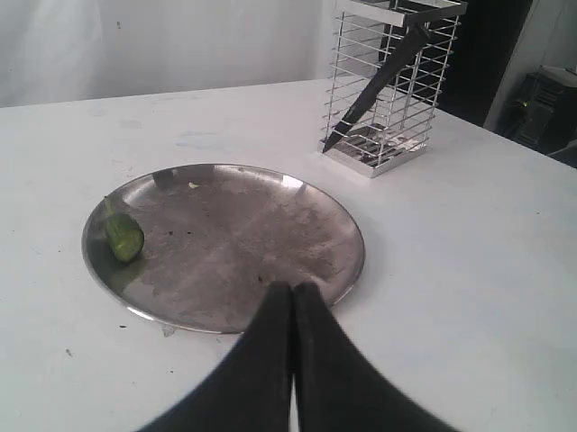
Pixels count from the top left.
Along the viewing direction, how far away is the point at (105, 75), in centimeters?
~81.0 cm
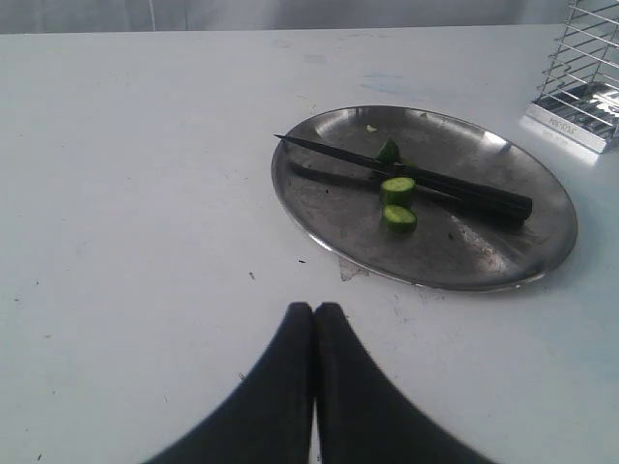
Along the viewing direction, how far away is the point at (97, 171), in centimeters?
~41.3 cm
